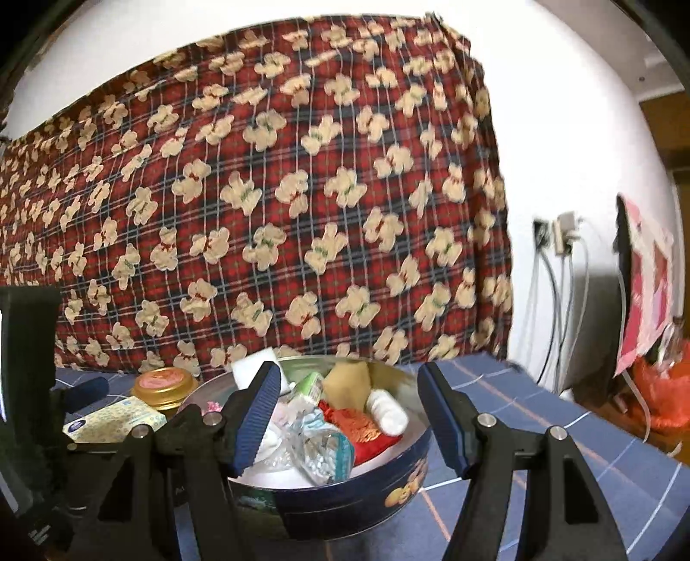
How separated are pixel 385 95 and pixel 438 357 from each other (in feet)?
1.845

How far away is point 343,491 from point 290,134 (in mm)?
507

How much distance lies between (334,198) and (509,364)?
0.472 meters

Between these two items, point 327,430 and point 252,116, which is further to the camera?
point 252,116

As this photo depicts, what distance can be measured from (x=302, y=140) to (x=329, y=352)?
39.2 centimetres

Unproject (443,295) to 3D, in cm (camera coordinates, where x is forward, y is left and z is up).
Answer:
(49.1, -18.6, 0.3)

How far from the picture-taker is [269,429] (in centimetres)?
22.2

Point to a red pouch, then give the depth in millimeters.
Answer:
(359, 425), 253 millimeters

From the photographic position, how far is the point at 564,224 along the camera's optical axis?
0.519 m

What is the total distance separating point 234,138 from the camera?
0.372 metres

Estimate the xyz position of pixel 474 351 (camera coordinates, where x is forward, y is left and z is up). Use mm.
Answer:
(520, -274, -118)

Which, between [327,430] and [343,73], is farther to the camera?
[343,73]

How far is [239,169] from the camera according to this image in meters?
0.393

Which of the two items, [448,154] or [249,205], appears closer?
[249,205]

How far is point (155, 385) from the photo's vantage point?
0.947 ft

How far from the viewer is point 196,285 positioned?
0.408 meters

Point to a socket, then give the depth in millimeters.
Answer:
(560, 233), 532 millimeters

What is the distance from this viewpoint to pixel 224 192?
396mm

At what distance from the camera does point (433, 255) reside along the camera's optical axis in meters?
0.489
